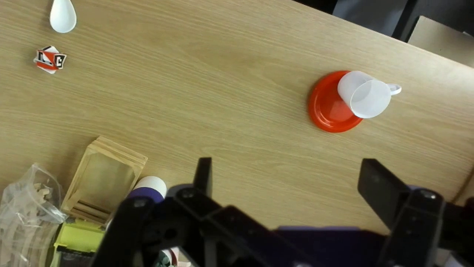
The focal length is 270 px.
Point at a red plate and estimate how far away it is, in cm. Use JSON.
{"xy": [329, 111], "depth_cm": 59.6}
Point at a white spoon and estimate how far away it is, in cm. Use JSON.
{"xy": [62, 17], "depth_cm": 49.7}
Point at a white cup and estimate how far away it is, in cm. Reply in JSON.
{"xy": [364, 94], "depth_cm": 51.2}
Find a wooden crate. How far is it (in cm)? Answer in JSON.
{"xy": [117, 149], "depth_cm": 57.1}
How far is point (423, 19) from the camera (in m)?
0.71
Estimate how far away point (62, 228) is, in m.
0.56
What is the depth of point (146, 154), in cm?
60.0
